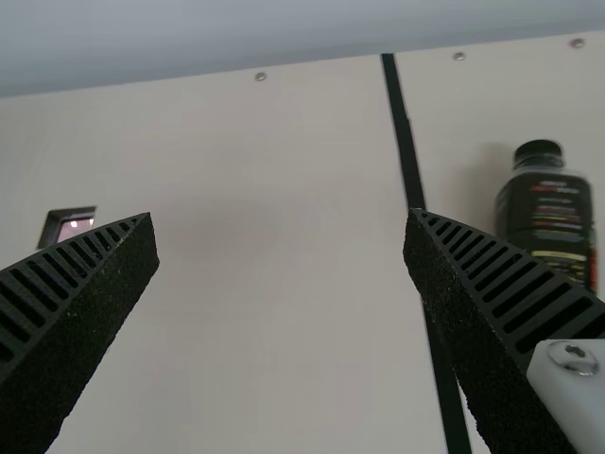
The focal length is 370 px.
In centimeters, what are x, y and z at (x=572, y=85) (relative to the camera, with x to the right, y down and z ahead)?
(31.3, -16.4, 42.7)

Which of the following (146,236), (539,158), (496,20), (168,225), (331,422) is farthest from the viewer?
(496,20)

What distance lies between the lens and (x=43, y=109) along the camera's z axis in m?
0.514

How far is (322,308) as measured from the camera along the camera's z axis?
348 millimetres

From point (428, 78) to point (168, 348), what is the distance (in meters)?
0.424

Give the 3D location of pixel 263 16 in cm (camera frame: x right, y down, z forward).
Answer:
(-5.3, -27.8, 48.8)

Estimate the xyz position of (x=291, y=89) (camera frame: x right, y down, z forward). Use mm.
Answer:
(-15, -175, 474)

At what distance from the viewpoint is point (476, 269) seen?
87 millimetres

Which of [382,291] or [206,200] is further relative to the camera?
[206,200]

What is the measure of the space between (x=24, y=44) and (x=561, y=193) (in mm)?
679

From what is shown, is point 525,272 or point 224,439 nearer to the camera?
point 525,272

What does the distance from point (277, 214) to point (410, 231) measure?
0.288 m

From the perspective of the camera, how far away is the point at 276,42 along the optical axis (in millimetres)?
519

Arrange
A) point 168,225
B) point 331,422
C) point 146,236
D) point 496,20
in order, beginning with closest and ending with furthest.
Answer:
point 146,236 → point 331,422 → point 168,225 → point 496,20

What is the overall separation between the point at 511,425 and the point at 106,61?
0.638 metres

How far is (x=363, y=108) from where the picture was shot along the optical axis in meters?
0.447

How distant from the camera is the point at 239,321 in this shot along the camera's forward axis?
352 millimetres

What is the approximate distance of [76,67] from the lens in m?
0.547

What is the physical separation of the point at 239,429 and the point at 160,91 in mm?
428

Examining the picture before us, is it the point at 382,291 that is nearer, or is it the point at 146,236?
the point at 146,236

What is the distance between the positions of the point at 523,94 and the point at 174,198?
0.422 metres

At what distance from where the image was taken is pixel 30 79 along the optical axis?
1.850 ft

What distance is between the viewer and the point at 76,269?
0.293 feet
